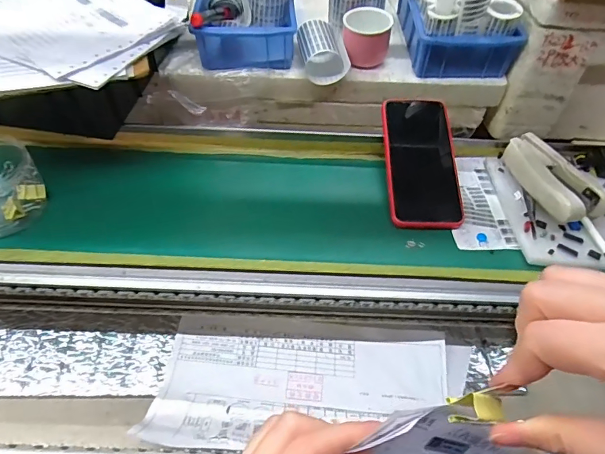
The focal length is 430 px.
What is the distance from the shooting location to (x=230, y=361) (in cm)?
46.3

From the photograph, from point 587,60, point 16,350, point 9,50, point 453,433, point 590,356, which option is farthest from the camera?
point 587,60

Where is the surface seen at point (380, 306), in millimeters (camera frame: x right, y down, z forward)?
(74, 75, 411)

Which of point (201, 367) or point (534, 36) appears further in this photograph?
point (534, 36)

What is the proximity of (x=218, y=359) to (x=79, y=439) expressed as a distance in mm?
145

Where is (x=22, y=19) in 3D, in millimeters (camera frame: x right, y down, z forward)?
(-290, -214, 446)

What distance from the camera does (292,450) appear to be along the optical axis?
0.188m

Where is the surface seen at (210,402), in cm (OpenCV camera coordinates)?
(-9.1, 17.3, 42.8)

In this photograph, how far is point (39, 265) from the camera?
40.7 cm

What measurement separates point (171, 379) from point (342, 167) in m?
0.299

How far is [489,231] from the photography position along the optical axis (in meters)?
0.451

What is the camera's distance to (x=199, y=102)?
572 mm

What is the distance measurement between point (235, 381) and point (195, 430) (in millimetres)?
74

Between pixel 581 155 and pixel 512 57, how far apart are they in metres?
0.148

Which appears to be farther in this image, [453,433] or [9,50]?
[9,50]

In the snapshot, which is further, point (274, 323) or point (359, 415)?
point (274, 323)

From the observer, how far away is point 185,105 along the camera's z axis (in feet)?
1.837

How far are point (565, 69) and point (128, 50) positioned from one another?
50.5cm

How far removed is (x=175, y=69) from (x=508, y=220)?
0.445 meters

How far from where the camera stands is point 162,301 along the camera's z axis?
1.345 feet

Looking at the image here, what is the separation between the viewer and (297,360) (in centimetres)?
46.6

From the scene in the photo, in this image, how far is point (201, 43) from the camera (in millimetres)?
534

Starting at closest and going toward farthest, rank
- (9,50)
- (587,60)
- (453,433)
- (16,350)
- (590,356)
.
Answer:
(590,356) < (453,433) < (9,50) < (16,350) < (587,60)
